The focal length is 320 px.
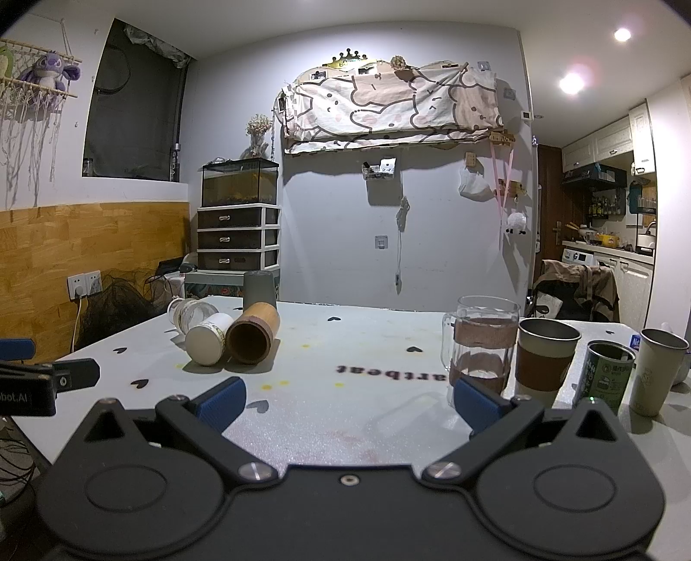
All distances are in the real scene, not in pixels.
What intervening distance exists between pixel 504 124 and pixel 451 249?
0.586 meters

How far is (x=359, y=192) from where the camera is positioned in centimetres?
129.0

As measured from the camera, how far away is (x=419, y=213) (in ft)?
4.127

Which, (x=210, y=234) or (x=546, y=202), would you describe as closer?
(x=210, y=234)

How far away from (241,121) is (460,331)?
4.869 ft

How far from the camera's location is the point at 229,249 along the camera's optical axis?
48.49 inches

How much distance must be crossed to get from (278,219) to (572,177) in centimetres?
285.5

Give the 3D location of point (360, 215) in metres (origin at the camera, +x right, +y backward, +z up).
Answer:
(0.034, -1.313, 0.352)

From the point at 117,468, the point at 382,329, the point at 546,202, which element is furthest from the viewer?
the point at 546,202

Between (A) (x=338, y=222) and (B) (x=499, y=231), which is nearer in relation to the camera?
(B) (x=499, y=231)

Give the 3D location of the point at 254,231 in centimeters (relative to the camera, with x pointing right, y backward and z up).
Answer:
(-38.7, -120.2, 26.8)

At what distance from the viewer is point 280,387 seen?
397mm

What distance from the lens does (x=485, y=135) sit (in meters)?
1.084

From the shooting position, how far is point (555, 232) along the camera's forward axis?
2.858 m

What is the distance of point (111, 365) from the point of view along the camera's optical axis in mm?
401

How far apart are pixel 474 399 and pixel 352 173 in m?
1.298

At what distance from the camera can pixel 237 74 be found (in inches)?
49.85

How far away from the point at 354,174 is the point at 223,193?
0.559m

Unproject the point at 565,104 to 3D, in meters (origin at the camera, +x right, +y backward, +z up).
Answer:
(1.527, -1.601, 1.400)

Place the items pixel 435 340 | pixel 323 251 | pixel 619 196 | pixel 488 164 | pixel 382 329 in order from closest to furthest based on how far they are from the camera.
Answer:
pixel 435 340, pixel 382 329, pixel 488 164, pixel 323 251, pixel 619 196

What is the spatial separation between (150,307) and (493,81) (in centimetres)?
158.0

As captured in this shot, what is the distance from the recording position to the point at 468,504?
46 millimetres

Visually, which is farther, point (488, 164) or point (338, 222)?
point (338, 222)
